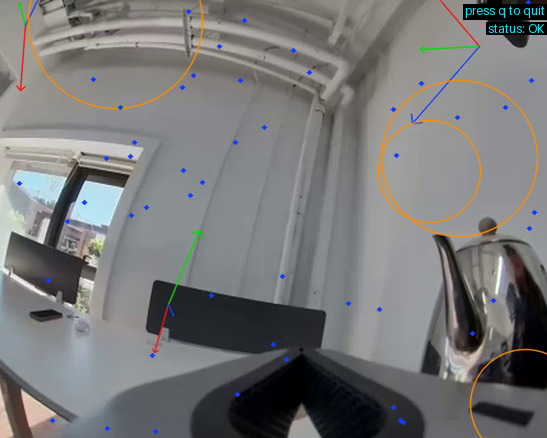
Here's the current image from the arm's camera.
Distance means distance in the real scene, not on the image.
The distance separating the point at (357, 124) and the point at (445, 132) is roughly 45 inches.
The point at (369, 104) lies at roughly 64 inches from the camera.
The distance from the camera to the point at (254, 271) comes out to 43 inches.
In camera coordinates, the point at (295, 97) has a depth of 65 inches.
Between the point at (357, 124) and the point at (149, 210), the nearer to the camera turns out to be the point at (149, 210).
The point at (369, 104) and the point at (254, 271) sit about 72 inches from each other.
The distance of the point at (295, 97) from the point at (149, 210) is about 58 inches.
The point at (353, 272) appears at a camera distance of 46 inches.
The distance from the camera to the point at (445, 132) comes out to 28 inches.
